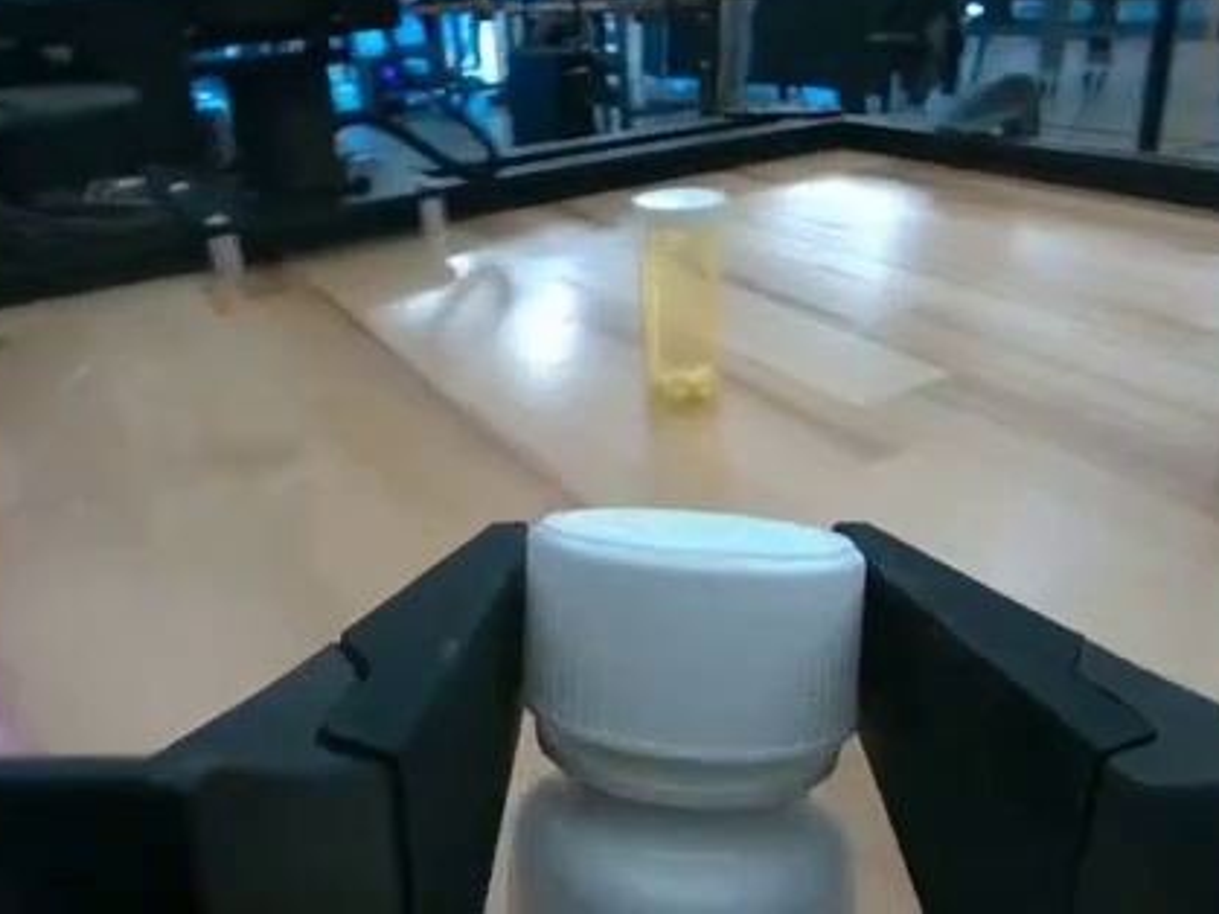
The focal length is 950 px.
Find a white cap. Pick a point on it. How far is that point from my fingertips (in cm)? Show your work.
Where the fingertips would meet: pixel (689, 560), depth ≈ 10.9 cm
White cap: pixel (696, 606), depth ≈ 8.3 cm
Forward = object depth - fingertip depth = 8.3 - 10.9 = -2.6 cm
Right of the fingertips ≈ -0.2 cm
Down from the fingertips ≈ 0.0 cm
Straight-line distance = sqrt(forward^2 + right^2 + down^2) = sqrt((-2.6)^2 + (-0.2)^2 + 0.0^2) = 2.6 cm
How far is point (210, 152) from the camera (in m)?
0.51
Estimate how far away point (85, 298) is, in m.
0.44
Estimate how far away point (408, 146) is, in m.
0.57
